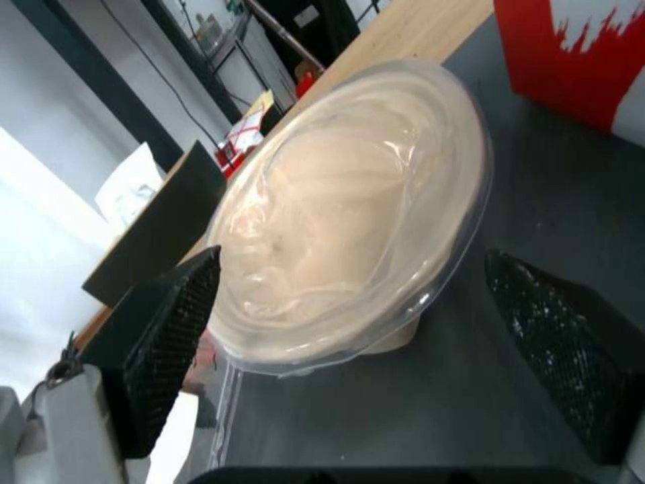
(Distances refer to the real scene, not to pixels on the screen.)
Measure the straight-line distance from pixel (365, 60) to pixel (599, 104). Reply in plain English.
Answer:
About 31.8 cm, straight-line.
how far away is pixel (365, 60) from the camera in this shot
Reply in plain English.
Answer:
Maybe 43.3 cm.
Depth comparison between pixel (431, 369) and pixel (527, 442): which is farther? Reply in plain English.
Answer:
The farther one is pixel (431, 369).
Please estimate how far pixel (537, 198) lies from pixel (431, 343). Reply in plain English.
Answer:
Somewhere around 8.1 cm.
Distance from camera to pixel (431, 343): does it exceed 7 cm?
Answer:
yes
what is distance of pixel (604, 273) to the camera
Reply in plain English.
Answer:
Its depth is about 13.4 cm.
Would you say pixel (599, 104) sits under 7 cm away from the camera?
Answer:
no
